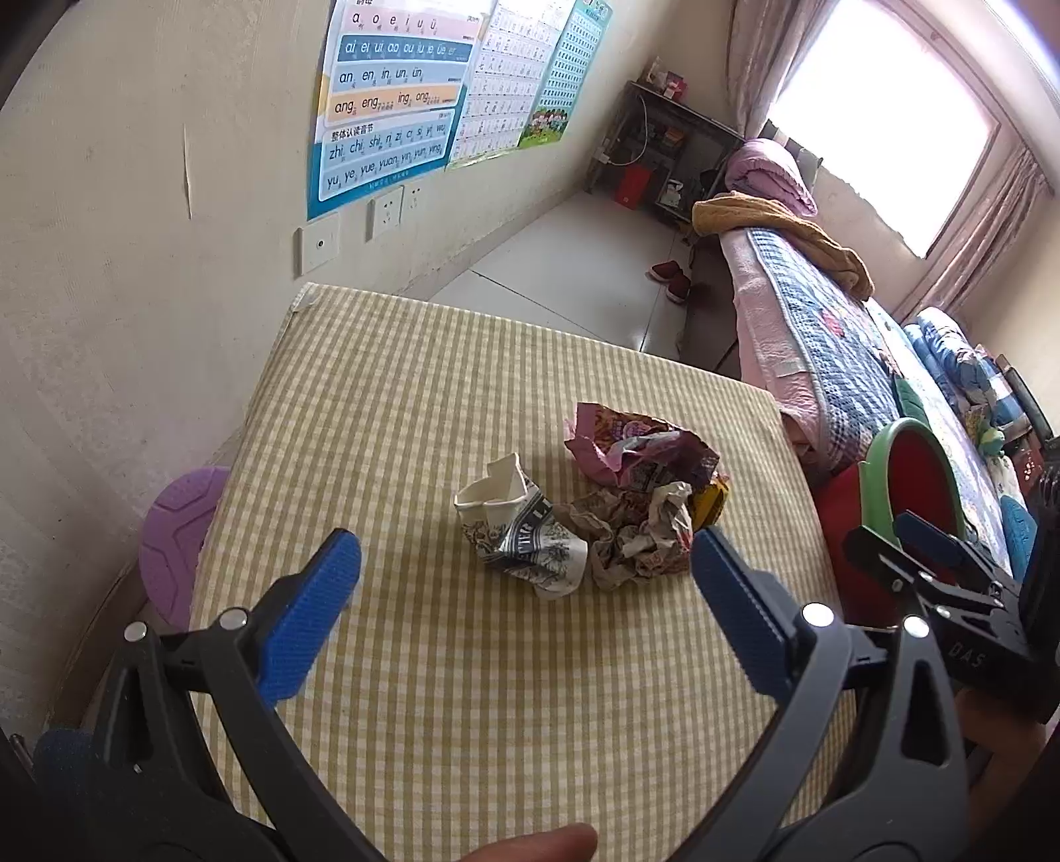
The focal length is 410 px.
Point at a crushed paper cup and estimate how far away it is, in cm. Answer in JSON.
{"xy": [509, 522], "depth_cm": 22.3}
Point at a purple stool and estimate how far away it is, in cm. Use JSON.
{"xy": [197, 498], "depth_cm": 38.3}
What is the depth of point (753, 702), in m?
0.221
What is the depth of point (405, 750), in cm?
15.7
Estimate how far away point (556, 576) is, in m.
0.228
